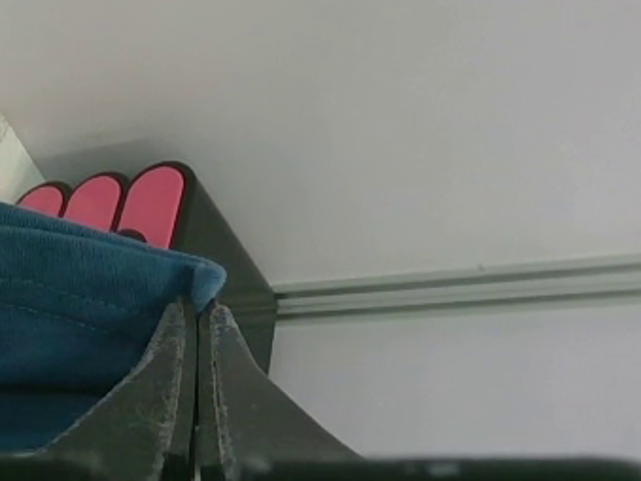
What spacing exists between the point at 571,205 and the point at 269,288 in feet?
0.885

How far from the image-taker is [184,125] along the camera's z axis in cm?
60.8

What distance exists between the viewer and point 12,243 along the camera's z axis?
153 millimetres

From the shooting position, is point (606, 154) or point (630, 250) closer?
point (606, 154)

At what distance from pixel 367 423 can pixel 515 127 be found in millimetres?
261

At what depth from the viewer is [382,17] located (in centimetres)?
52.1

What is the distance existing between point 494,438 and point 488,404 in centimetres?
3.0

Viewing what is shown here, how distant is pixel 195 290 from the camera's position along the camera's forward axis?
5.76 inches

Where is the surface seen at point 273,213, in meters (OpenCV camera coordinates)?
(-0.044, -0.025, 0.665)

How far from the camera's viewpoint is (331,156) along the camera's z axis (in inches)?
24.05

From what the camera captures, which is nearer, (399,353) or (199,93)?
(199,93)

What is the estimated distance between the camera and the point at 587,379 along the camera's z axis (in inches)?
23.65

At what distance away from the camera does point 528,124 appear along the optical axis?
0.569 meters

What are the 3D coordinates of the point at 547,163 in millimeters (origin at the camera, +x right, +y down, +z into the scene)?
(170, -59, 591)

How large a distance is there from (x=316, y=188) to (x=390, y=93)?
11.4cm

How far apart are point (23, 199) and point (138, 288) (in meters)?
0.522

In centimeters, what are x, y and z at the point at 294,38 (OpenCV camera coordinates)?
(-2.0, -14.7, 53.9)

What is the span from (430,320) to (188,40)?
0.322 metres

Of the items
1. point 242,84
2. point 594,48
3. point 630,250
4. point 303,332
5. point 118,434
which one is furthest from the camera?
point 303,332

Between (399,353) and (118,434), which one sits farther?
(399,353)

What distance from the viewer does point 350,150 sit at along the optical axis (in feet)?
1.982

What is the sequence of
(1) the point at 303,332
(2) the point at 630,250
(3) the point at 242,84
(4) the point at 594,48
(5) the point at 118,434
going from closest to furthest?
1. (5) the point at 118,434
2. (4) the point at 594,48
3. (3) the point at 242,84
4. (2) the point at 630,250
5. (1) the point at 303,332

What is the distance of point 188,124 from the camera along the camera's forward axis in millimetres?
607
